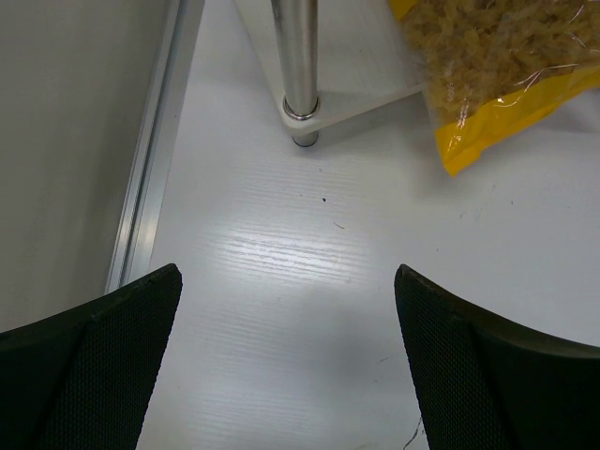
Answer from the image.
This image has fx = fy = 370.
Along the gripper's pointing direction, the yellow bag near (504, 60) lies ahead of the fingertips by seven inches.
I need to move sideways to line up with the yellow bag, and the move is six inches right.
